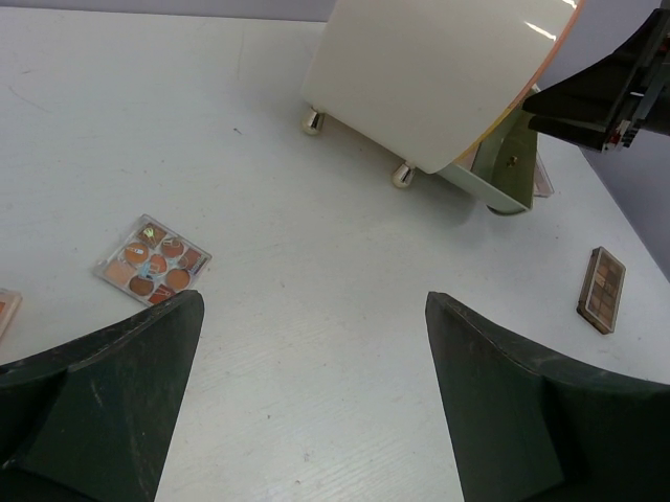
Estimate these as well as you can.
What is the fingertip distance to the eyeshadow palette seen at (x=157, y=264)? Close to 24.7 centimeters.
